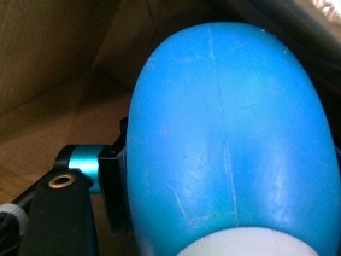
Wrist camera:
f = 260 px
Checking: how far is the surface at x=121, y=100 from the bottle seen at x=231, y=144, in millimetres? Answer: About 142mm
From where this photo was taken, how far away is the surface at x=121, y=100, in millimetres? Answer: About 196mm
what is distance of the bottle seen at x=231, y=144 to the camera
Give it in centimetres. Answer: About 6.5cm
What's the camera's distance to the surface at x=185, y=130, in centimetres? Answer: About 6.9cm
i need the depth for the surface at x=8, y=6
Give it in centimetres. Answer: About 8.9cm
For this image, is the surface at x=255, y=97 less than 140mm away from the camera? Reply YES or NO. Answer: YES
